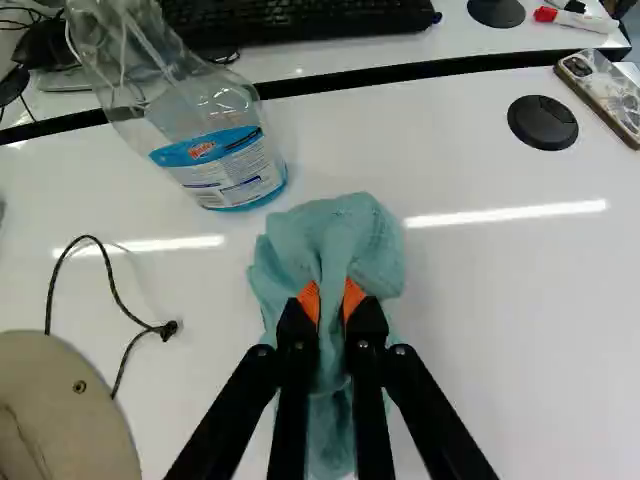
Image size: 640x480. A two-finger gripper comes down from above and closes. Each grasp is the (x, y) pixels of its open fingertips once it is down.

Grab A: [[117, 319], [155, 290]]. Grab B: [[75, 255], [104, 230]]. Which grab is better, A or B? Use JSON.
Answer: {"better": "A", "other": "off_balance"}

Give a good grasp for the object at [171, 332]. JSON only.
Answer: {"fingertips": [[109, 302], [145, 266]]}

